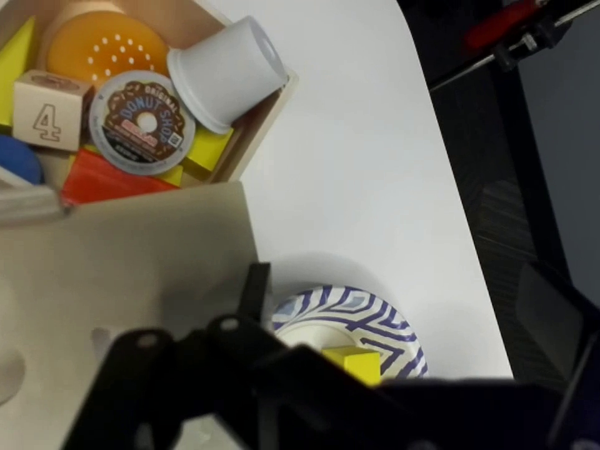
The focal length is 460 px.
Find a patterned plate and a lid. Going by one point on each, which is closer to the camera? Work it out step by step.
Patterned plate: pixel (335, 316), depth ≈ 31.4 cm
Lid: pixel (141, 119), depth ≈ 21.6 cm
Compare the depths: 21.6 < 31.4
Closer: lid
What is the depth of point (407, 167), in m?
0.374
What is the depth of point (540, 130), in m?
1.539
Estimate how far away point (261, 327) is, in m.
0.122
